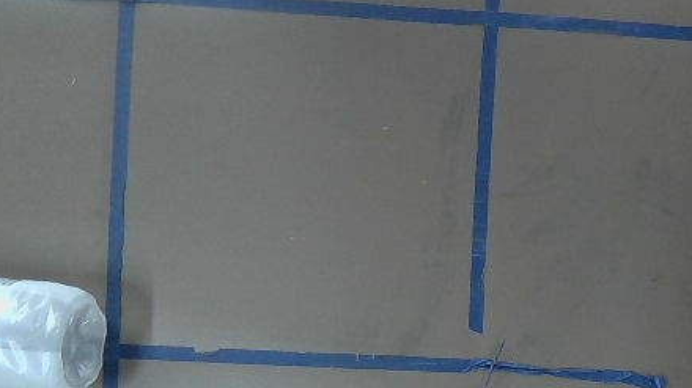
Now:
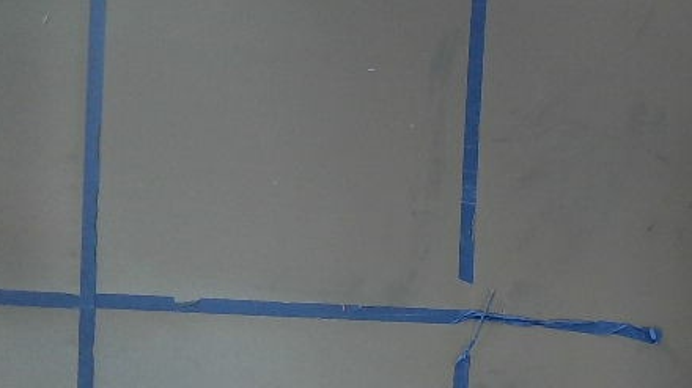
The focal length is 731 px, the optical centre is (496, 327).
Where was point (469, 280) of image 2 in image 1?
[479, 330]
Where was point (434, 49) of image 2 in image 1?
[446, 108]
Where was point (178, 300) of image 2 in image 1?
[198, 351]
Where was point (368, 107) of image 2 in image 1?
[382, 164]
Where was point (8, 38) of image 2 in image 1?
[38, 101]
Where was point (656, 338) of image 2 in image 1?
[661, 386]
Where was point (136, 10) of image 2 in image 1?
[160, 73]
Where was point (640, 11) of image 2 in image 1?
[645, 70]
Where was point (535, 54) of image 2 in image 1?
[543, 112]
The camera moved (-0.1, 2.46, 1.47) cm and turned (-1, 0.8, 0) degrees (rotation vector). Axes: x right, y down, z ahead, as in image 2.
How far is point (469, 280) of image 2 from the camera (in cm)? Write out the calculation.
In image 1: (479, 330)
Lens distortion: small
Without the rotation = (479, 330) rotated by (1, -0.8, 0) degrees = (469, 317)
Shift in y = 317 - 280 = 37 px
Pixels from centre = 317 - 327 = -10 px
Depth = (focal length × move down - pixels from centre × move ahead) / shift = (731 × 2.46 - (-10) × 1.47) / 37 = (1798.26 - (-14.7)) / 37 = 1812.96 / 37 = 49.0 cm
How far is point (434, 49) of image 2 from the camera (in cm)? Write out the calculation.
In image 1: (446, 108)
Lens distortion: small
Without the rotation = (446, 108) rotated by (1, -0.8, 0) degrees = (435, 94)
Shift in y = 94 - 49 = 45 px
Pixels from centre = 94 - 327 = -233 px
Depth = (focal length × move down - pixels from centre × move ahead) / shift = (731 × 2.46 - (-233) × 1.47) / 45 = (1798.26 - (-342.51)) / 45 = 2140.77 / 45 = 47.6 cm
